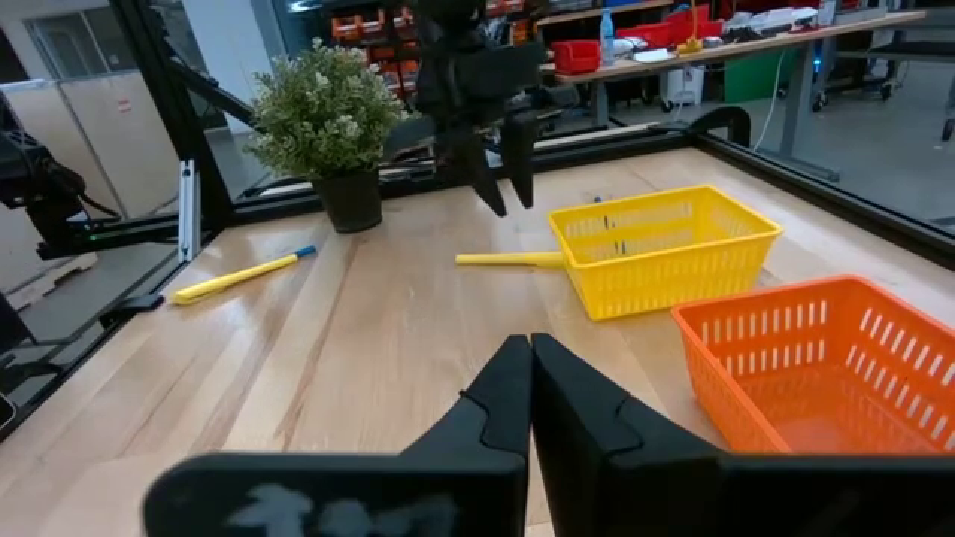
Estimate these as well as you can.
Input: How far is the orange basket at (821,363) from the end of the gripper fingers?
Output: around 10.5 in
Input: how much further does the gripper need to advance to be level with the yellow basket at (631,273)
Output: around 8.8 in
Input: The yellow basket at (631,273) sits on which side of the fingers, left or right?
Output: right
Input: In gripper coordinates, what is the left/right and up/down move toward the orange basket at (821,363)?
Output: 7.7 in right; 3.8 in down
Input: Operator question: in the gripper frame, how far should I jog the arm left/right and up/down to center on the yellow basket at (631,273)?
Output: 3.8 in right; 2.6 in down
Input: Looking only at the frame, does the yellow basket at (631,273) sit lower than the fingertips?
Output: no
